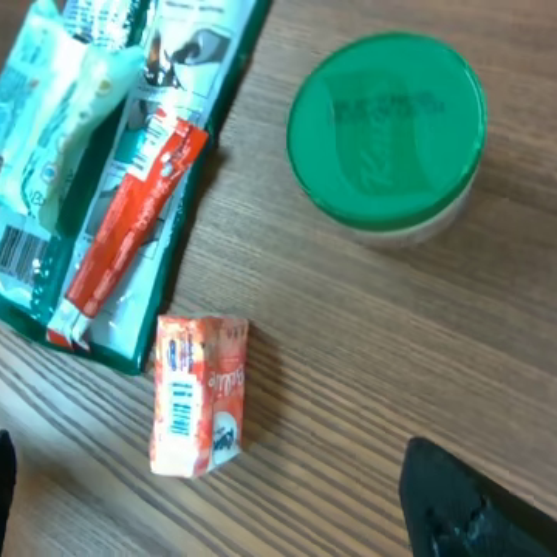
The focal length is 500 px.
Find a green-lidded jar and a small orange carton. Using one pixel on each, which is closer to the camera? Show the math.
Green-lidded jar: pixel (384, 132), depth ≈ 16.8 cm
Small orange carton: pixel (200, 392), depth ≈ 22.5 cm
Depths: 16.8 < 22.5
Answer: green-lidded jar
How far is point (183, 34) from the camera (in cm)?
28.3
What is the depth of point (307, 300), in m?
0.26
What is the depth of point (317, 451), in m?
0.26
